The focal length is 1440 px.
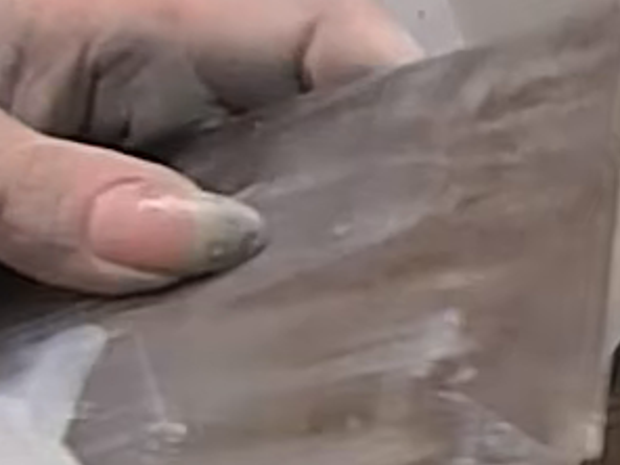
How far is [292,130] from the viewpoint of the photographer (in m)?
0.228

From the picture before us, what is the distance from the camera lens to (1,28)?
0.242 metres

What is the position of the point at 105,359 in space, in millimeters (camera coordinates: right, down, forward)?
(-30, 19, 218)

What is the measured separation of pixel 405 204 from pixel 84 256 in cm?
5.3

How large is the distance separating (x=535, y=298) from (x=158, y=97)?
90mm

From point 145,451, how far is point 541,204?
6.4 cm

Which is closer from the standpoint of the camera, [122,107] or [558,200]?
[558,200]

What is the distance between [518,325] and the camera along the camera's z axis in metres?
0.174

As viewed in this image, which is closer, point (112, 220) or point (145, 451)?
point (145, 451)

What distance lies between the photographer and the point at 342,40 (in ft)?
0.748

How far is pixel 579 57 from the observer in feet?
0.655

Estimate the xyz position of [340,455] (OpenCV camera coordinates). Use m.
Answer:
(0.004, 0.028, 0.179)

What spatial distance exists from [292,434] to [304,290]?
2.5 centimetres

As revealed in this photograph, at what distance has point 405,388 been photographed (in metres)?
0.178

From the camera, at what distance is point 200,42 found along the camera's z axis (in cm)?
23.7

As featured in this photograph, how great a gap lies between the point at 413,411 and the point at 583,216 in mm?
33

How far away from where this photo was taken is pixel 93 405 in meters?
0.213

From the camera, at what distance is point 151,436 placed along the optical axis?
0.201 meters

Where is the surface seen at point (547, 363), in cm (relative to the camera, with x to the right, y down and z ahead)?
(2.8, 1.5, 16.7)

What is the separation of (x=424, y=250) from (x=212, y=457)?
3.9 cm
